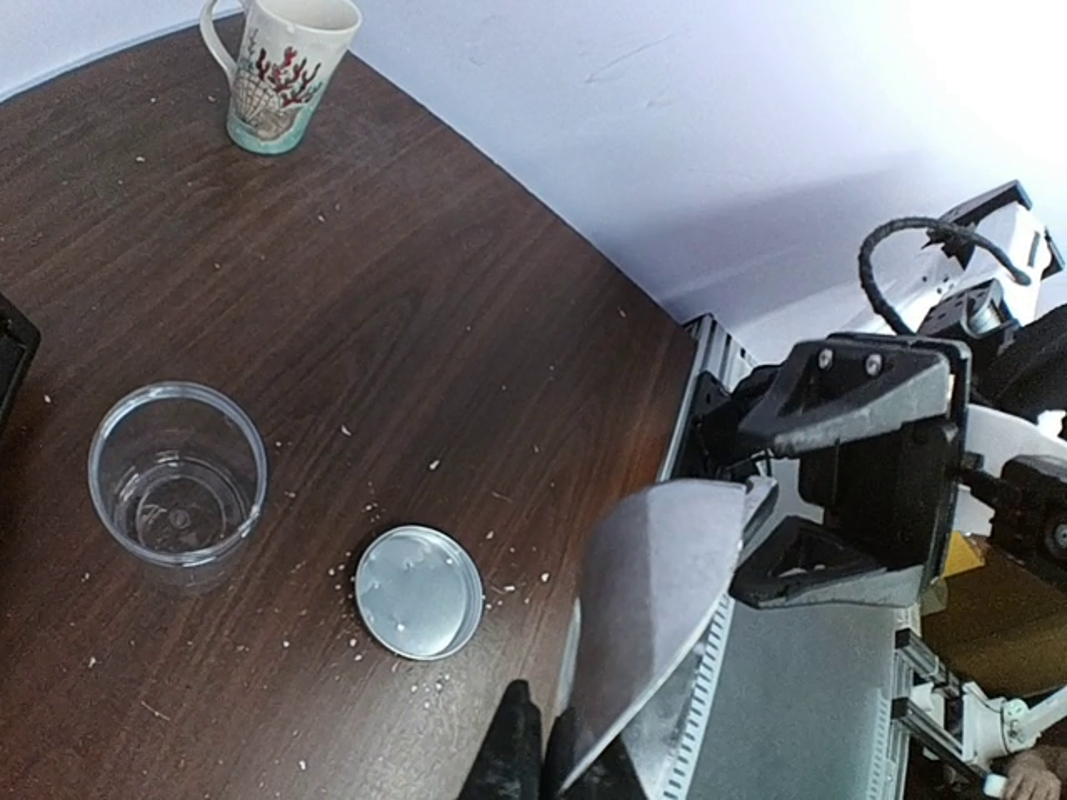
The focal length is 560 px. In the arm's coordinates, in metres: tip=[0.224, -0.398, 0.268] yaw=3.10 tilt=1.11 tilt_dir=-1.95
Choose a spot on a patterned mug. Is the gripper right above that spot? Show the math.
Patterned mug: at (294, 42)
Going straight down, the gripper lands at: (554, 707)
Gap right in the picture ≈ -0.157 m
Gap up in the picture ≈ 0.406 m
Picture right, in the arm's axes = (cos(yaw), sin(yaw)) = (cos(3.10), sin(3.10)) = (-0.999, 0.042)
Picture up, in the arm's axes = (-sin(yaw), cos(yaw)) = (-0.042, -0.999)
Move = gap right × picture right + gap up × picture up = -0.157 × (-0.999, 0.042) + 0.406 × (-0.042, -0.999) = (0.140, -0.412) m
Target = tip + move = (0.224, -0.398) + (0.140, -0.412) = (0.364, -0.810) m
Distance to move = √(0.140² + (-0.412)²) = 0.435 m
Lined up (within 0.02 m)? 0.435 ≥ 0.02, so no
